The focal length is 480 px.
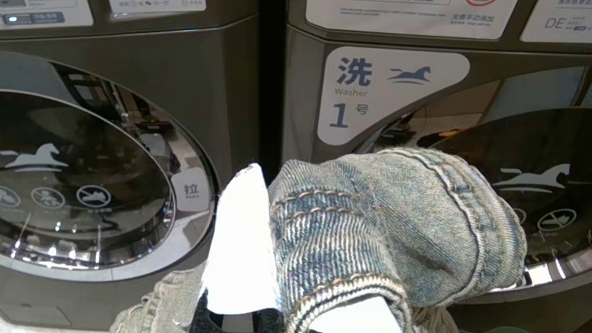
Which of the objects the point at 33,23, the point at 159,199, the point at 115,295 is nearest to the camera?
the point at 33,23

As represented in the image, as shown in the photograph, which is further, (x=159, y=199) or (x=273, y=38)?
(x=159, y=199)

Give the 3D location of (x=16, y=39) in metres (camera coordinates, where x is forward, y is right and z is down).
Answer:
(0.504, -0.304, -0.139)

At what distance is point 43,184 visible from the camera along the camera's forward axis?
0.713 m

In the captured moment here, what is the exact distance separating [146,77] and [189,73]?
51 millimetres

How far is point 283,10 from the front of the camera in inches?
22.25

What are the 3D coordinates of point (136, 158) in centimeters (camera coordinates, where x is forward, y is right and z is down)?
(68.9, -23.3, -1.2)

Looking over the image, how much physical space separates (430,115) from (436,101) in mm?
23

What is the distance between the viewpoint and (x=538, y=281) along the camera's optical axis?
879 mm

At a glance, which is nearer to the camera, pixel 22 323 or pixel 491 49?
pixel 491 49

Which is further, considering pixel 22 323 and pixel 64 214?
pixel 22 323

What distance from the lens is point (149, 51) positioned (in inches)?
21.18

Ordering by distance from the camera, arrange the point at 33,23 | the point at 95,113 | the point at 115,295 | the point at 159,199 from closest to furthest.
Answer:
1. the point at 33,23
2. the point at 95,113
3. the point at 159,199
4. the point at 115,295

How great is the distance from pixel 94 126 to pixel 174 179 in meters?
0.142

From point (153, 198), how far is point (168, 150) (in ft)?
0.432

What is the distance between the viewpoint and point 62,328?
112.5cm

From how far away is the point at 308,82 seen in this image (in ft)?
1.876

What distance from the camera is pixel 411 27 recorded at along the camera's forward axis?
19.86 inches

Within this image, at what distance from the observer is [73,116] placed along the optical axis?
61.7 cm

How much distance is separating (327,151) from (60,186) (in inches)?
16.24

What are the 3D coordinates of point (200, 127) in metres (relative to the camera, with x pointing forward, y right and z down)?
(0.640, -0.128, -0.051)

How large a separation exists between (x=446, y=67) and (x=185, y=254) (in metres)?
0.553

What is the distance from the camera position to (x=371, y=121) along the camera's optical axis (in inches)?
23.78
